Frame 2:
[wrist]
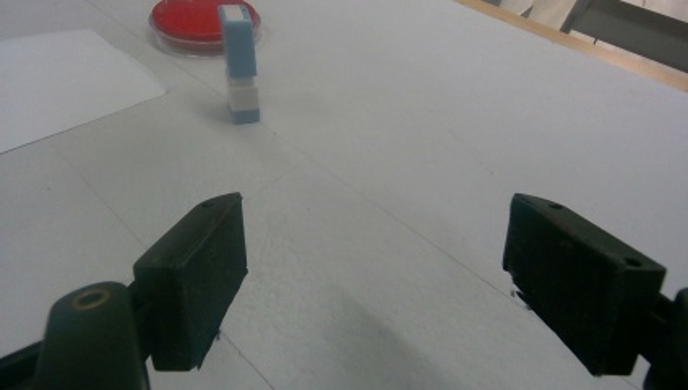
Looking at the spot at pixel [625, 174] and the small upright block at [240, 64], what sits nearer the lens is the small upright block at [240, 64].
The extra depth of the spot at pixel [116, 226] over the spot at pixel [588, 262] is 0.09 m.
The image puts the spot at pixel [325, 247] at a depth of 0.16 m.
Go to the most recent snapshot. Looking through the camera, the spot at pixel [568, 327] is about 0.07 m away.
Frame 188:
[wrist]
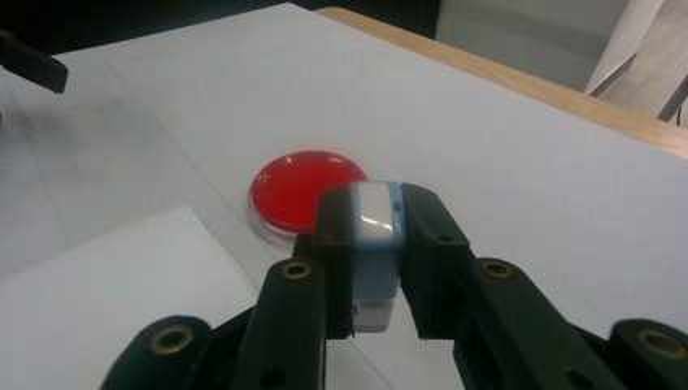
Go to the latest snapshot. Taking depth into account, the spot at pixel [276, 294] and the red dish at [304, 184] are 0.18 m apart.
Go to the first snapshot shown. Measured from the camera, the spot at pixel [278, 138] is 0.21 m away.
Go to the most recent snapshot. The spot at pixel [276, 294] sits 0.06 m from the camera.
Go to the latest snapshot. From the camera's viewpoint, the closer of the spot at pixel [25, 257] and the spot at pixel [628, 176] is the spot at pixel [25, 257].
